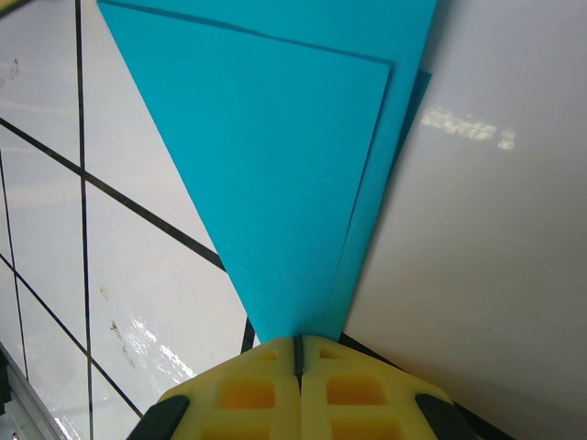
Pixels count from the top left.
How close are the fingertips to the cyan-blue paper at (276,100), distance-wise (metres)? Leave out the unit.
0.063
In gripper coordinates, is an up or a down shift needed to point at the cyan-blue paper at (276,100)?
up
